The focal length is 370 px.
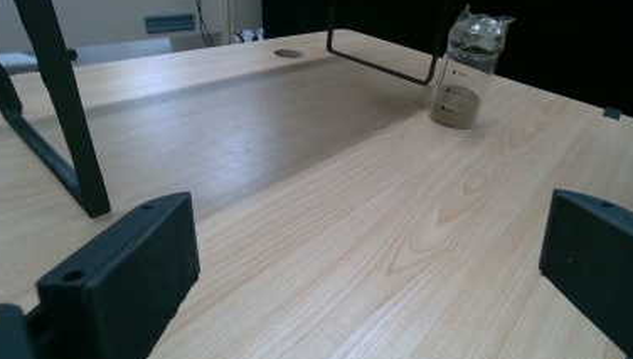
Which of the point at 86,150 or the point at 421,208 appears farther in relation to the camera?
the point at 421,208

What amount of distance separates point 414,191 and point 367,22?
1.25 meters

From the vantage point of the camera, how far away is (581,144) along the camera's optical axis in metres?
0.51

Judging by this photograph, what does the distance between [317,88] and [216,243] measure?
37.2 centimetres

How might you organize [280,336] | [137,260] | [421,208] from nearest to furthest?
[137,260] → [280,336] → [421,208]

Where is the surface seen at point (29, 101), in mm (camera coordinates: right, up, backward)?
(-344, 93, -451)

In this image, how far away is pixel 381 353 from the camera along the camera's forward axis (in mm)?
219

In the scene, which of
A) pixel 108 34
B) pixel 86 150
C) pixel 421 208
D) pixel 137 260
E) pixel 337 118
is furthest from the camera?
pixel 108 34

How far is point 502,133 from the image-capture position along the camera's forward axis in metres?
0.51

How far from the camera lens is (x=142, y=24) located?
1450 mm

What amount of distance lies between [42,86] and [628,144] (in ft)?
2.72

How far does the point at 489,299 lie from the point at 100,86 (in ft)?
1.75

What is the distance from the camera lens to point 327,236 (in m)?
0.30

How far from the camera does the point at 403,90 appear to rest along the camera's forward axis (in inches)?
24.70

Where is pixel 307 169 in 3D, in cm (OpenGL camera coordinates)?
(-0.9, 1.0, -38.4)

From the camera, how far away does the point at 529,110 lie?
23.79 inches

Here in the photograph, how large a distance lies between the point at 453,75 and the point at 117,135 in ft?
1.39

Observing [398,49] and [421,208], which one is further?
[398,49]

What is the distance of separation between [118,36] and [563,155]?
4.989 ft

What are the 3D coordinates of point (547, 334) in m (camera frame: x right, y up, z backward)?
(0.156, -0.105, -0.238)

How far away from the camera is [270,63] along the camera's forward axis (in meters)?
0.68

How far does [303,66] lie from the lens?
67.9cm

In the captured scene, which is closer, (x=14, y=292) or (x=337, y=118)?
(x=14, y=292)
